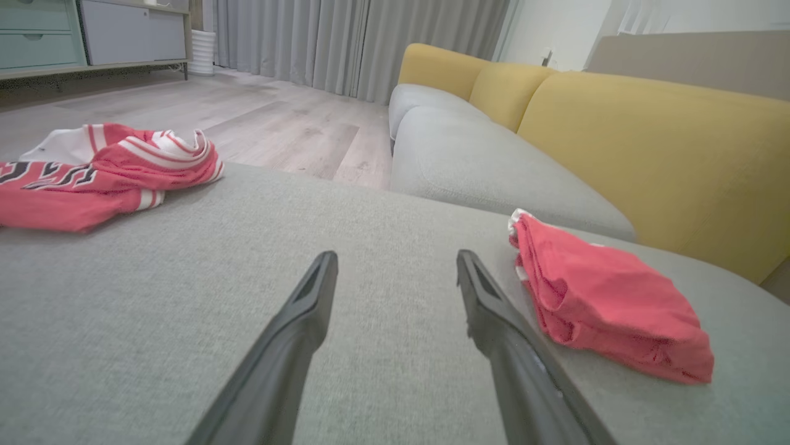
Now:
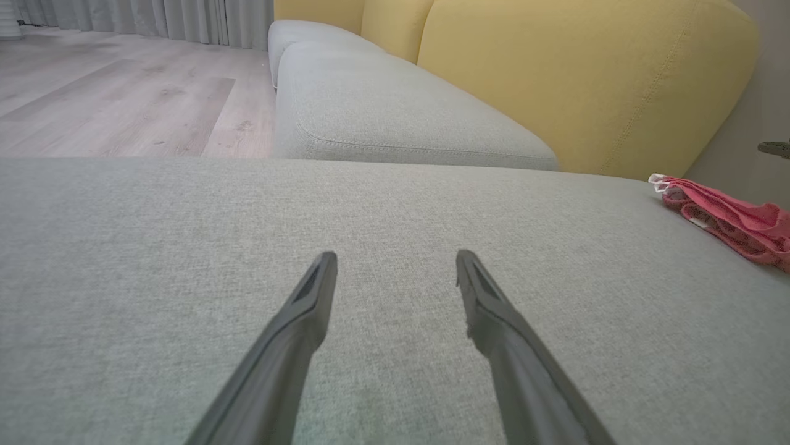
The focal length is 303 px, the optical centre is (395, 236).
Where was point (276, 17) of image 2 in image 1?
[400, 80]
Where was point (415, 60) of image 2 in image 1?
[515, 129]
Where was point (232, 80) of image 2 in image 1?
[357, 127]
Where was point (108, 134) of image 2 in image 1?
[268, 156]
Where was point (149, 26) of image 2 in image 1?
[300, 76]
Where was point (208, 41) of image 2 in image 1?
[341, 92]
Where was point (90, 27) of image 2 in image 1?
[258, 72]
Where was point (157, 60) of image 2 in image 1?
[303, 104]
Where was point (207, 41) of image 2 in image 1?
[341, 92]
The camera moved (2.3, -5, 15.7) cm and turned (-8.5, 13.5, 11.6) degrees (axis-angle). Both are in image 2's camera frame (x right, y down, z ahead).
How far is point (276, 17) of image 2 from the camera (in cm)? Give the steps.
Same point in image 1: (400, 80)
Lens distortion: small
Without the rotation = (400, 80) rotated by (8.5, -13.5, -11.6) degrees = (283, 21)
Shift in x = 283 - 276 = 7 px, too small to triangulate
Depth by eye ≈ 225.6 cm
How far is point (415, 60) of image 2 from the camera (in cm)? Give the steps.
Same point in image 1: (515, 129)
Lens distortion: small
Without the rotation = (515, 129) rotated by (8.5, -13.5, -11.6) degrees = (416, 67)
Shift in y = 67 - 60 = 7 px, too small to triangulate
Depth by eye ≈ 148.0 cm
